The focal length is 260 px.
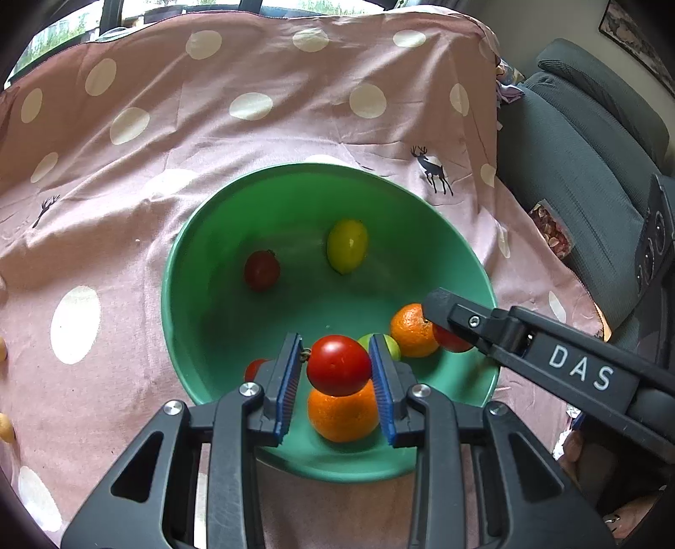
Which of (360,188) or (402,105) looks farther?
(402,105)

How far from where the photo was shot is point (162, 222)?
0.18 metres

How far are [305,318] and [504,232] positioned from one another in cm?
39.3

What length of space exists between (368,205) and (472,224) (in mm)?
262

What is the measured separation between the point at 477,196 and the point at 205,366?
0.51m

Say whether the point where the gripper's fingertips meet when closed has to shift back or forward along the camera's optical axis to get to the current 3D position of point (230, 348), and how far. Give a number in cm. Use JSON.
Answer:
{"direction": "forward", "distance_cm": 3.1}

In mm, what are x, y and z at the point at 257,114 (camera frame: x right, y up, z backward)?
(-123, 247, -325)

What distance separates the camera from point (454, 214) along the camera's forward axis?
373mm

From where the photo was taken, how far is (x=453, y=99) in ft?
1.22

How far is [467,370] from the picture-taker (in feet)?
0.50

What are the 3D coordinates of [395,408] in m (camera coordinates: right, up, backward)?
(0.017, -0.040, -0.070)

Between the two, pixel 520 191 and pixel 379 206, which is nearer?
pixel 379 206

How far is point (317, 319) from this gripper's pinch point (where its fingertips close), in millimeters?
72

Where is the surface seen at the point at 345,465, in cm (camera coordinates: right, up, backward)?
(0.3, -8.4, -9.4)

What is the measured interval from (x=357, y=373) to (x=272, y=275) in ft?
0.38

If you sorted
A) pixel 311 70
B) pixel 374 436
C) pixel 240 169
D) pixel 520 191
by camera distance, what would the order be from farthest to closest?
pixel 520 191, pixel 311 70, pixel 240 169, pixel 374 436

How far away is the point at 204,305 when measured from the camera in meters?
0.15

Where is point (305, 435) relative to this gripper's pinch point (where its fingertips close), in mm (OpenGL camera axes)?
(-20, -64, -8)

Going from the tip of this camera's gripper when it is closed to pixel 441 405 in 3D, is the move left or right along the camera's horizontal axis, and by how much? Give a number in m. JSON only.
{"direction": "right", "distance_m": 0.031}

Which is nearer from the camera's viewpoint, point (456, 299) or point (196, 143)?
point (456, 299)

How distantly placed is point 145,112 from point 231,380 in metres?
0.40

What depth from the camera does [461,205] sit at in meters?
0.40

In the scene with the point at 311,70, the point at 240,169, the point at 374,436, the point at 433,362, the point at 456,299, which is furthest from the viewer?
the point at 311,70

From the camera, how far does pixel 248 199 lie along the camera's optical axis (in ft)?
0.54

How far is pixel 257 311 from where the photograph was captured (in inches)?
7.36

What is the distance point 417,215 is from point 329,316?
0.358 ft

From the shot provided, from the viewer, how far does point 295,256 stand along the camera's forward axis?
0.22 meters
